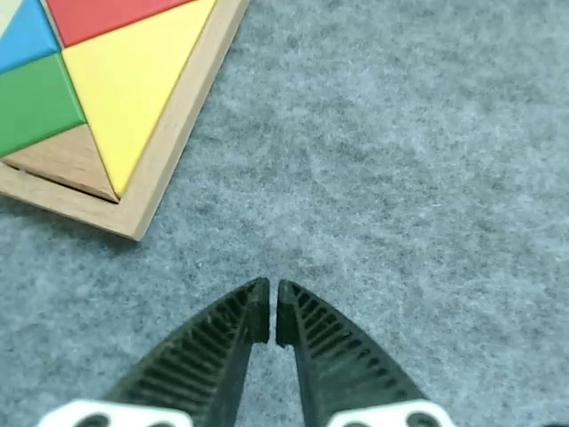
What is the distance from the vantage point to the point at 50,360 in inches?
5.42

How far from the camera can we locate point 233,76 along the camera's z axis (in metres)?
0.17

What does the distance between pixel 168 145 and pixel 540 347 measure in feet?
0.49

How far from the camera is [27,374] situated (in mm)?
137

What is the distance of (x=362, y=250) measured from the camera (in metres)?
0.15

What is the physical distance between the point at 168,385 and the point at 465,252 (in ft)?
0.36

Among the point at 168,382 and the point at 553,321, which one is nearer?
the point at 168,382

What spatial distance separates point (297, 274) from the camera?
0.479ft

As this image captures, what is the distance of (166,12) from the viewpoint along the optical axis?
165 millimetres

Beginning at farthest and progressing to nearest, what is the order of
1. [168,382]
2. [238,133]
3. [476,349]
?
[238,133], [476,349], [168,382]

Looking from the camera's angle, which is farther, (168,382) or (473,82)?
(473,82)

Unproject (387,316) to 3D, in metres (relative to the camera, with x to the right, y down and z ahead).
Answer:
(0.033, 0.036, 0.142)

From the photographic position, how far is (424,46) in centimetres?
17.1

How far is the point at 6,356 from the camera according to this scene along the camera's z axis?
5.43 inches

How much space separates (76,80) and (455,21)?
6.23 inches

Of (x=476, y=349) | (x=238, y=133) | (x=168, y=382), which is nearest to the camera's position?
(x=168, y=382)

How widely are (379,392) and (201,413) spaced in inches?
1.38

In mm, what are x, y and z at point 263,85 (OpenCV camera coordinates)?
(-13, -53, 166)

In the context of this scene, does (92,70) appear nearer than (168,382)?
No

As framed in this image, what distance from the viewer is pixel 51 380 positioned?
0.446 ft

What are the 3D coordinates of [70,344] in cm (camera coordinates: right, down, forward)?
(-7.7, 4.5, 13.9)

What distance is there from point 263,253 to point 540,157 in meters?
0.11

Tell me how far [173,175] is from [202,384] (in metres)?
0.09
